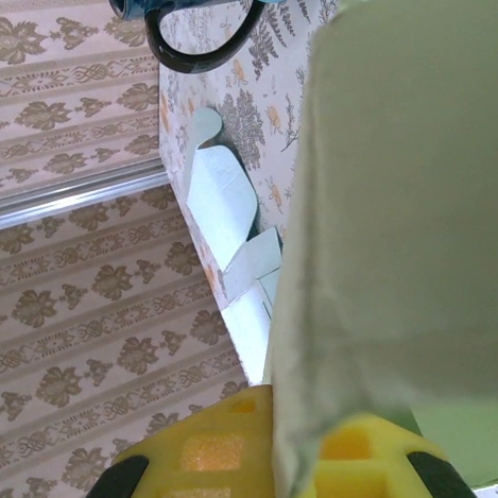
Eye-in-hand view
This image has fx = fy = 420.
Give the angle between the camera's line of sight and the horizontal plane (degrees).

roughly 16 degrees

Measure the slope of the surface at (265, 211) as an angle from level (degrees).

roughly 0 degrees

